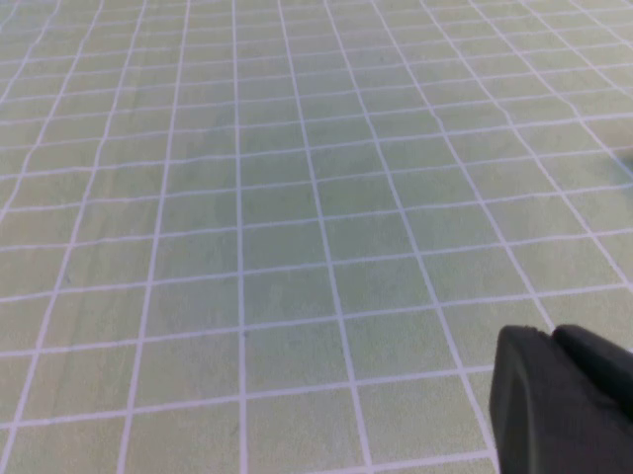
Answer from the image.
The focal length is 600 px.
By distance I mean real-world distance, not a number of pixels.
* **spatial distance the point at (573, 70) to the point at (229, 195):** 12.4 inches
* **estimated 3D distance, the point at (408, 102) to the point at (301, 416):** 12.0 inches
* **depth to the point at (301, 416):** 10.4 inches
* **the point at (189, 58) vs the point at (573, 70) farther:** the point at (189, 58)
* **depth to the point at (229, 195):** 15.8 inches
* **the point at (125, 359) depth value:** 11.7 inches
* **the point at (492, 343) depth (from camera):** 11.3 inches
